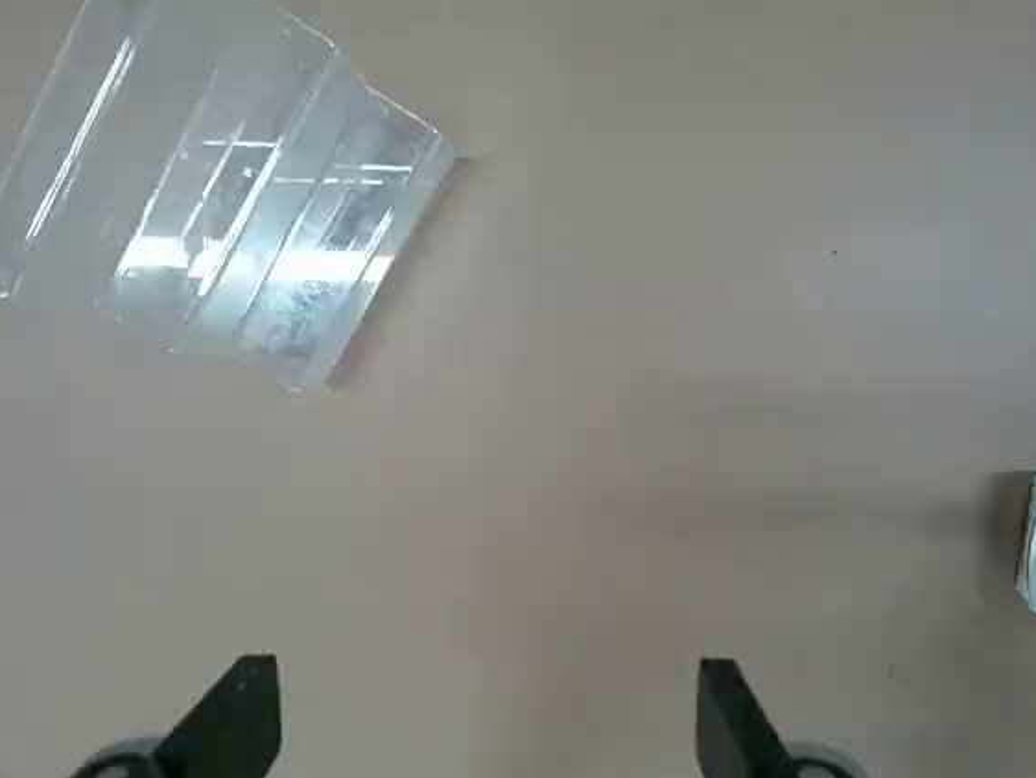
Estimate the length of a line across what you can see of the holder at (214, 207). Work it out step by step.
True size ≈ 30.6 cm
Edge pixels: (37, 101), (390, 271)
Apparent size = √((390 − 37)² + (271 − 101)²) = 392 px
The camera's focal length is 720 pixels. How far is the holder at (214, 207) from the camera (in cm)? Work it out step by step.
Depth = focal length × true size ÷ apparent size = 720 × 30.6 ÷ 392 = 56.2 cm
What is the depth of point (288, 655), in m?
0.683
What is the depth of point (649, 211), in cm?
61.1
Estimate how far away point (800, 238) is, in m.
0.612
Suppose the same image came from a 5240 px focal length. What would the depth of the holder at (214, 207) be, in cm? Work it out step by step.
Depth = focal length × true size ÷ apparent size = 5240 × 30.6 ÷ 392 = 409.0 cm
